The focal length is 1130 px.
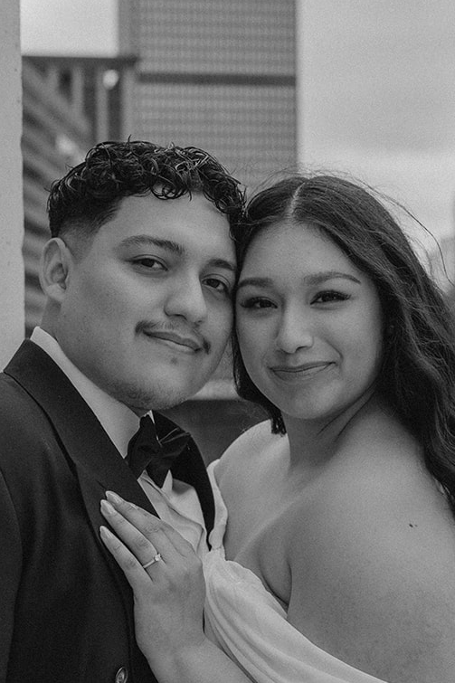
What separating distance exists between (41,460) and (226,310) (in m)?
0.46

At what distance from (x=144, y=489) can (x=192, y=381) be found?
0.19 meters

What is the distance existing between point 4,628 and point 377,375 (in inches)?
32.6

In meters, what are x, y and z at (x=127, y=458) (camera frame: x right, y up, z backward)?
(-0.15, -0.18, -1.72)

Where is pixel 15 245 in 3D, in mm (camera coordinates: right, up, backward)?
(-481, 217, -2582)

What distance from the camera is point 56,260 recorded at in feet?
5.89

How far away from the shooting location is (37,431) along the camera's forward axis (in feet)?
4.94

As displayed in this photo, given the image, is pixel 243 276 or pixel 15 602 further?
pixel 243 276

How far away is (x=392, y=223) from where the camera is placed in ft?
6.19

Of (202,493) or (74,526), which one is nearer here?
(74,526)

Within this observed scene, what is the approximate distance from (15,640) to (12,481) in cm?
21

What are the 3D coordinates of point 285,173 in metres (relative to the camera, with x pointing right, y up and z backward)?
(0.10, 0.29, -1.96)

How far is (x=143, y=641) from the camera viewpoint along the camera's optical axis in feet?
4.95

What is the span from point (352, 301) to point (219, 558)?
47 cm

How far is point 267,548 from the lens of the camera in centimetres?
183

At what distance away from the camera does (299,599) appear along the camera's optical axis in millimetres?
1662

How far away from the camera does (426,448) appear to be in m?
1.79

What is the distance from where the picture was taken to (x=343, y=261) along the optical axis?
1820 millimetres

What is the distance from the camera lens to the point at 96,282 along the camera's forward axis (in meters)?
1.70

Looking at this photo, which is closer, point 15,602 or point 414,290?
point 15,602

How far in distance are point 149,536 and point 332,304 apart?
1.65ft
